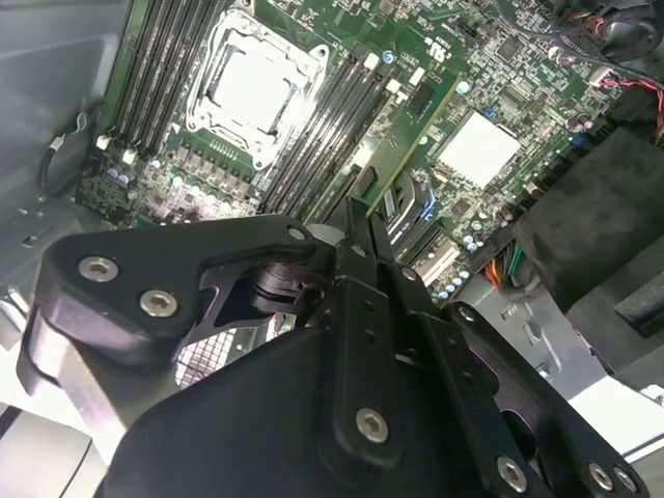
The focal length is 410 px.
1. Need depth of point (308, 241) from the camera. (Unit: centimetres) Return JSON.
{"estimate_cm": 11.6}
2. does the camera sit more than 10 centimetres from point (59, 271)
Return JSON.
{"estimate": false}
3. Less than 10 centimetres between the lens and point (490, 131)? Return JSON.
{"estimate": false}
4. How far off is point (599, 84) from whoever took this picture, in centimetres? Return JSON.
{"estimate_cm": 27.2}
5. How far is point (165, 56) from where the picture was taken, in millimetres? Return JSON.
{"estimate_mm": 277}
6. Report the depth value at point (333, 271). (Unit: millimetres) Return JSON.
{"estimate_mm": 116}
